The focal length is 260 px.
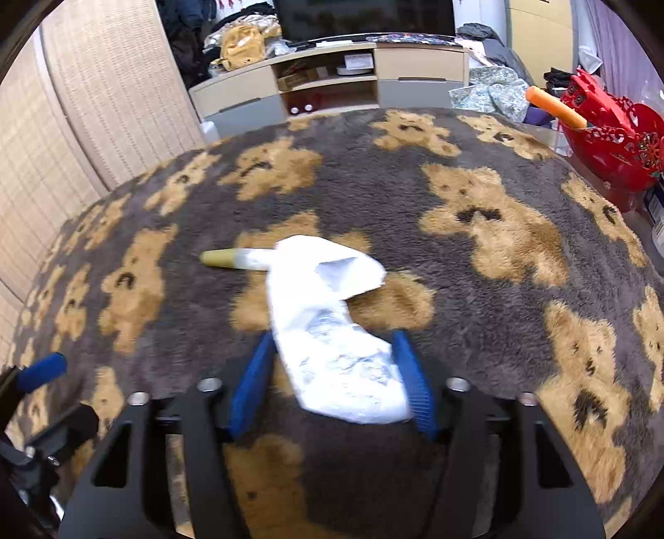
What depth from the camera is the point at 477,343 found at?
4.20 inches

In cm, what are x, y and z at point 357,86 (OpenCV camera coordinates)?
(14.2, -100.3, 110.6)

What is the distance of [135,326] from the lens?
0.15 m

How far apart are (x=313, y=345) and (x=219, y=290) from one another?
82 mm

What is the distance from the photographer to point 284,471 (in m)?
0.09

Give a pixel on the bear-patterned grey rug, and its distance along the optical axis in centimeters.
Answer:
(477, 290), 12.3 centimeters

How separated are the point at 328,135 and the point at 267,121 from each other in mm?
1184

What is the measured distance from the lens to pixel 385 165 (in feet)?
0.68

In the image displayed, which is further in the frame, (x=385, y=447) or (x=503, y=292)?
(x=503, y=292)

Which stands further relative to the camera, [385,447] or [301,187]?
[301,187]

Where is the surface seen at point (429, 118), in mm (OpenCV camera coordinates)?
(126, -197, 266)

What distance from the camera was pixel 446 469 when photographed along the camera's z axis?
0.04 m

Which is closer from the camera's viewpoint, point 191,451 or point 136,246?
point 191,451

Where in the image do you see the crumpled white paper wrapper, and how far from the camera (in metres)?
(332, 328), 0.109 metres

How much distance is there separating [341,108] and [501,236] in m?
1.37

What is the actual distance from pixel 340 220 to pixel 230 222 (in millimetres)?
91

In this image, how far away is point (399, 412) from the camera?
93 mm

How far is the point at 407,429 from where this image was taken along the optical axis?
0.299 feet

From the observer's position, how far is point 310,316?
0.357 ft
